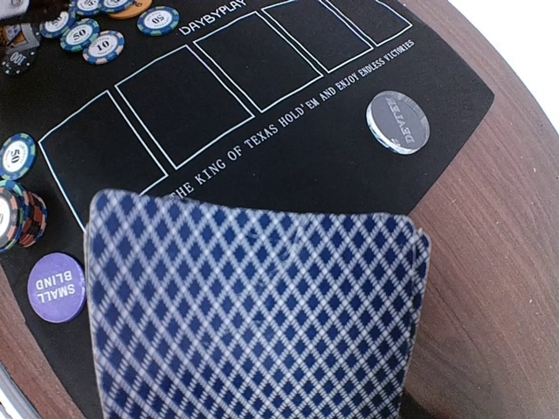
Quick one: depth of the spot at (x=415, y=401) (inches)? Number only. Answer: 7.4
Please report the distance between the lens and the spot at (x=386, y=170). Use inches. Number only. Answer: 8.9
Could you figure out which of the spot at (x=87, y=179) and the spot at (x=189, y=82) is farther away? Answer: spot at (x=189, y=82)
